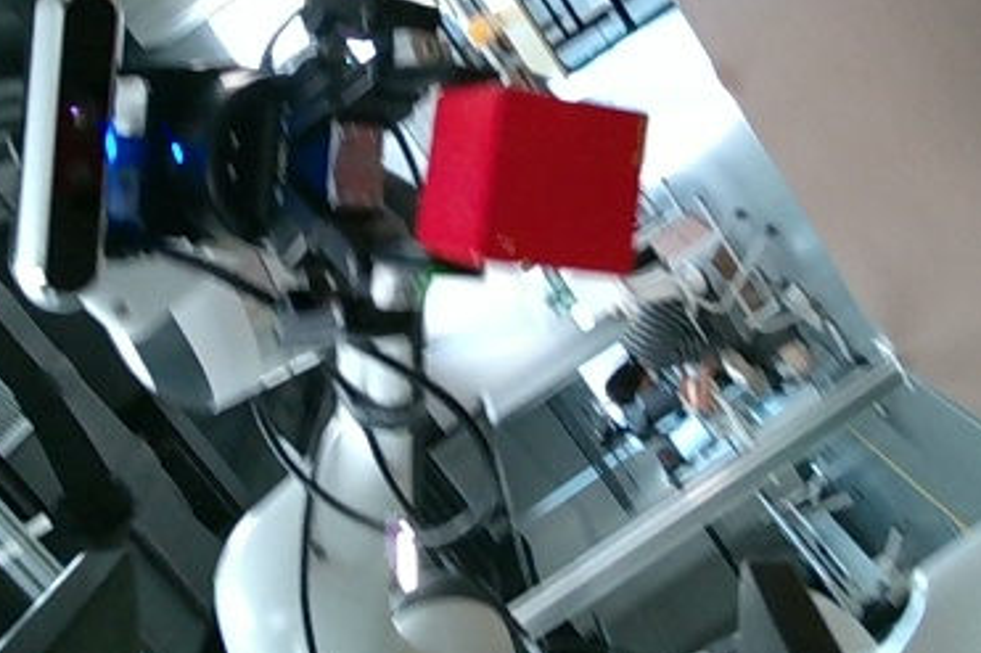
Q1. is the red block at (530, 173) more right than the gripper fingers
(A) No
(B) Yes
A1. B

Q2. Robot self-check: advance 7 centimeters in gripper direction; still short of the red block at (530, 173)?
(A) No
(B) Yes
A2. B

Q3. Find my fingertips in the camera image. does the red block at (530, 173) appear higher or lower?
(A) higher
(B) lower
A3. A

